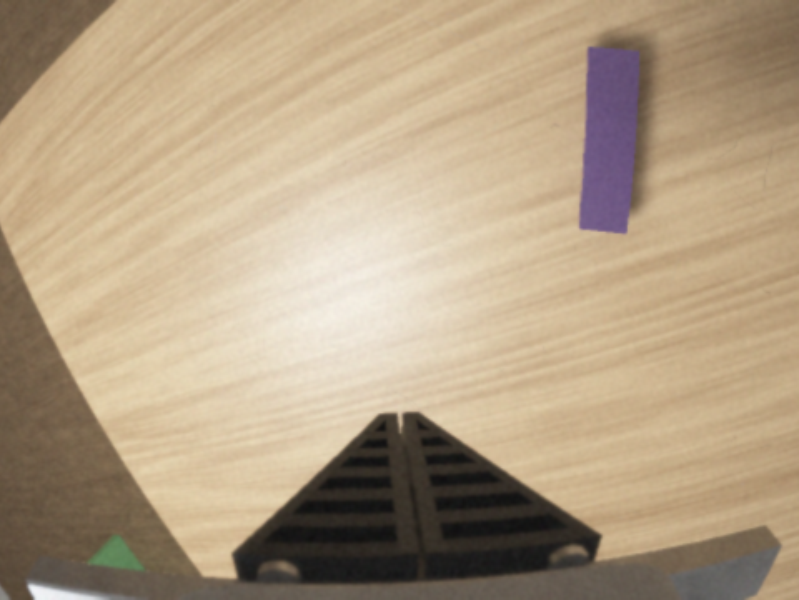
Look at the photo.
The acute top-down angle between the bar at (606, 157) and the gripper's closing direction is 90°.
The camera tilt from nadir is 27°.
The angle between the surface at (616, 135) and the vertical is 90°.
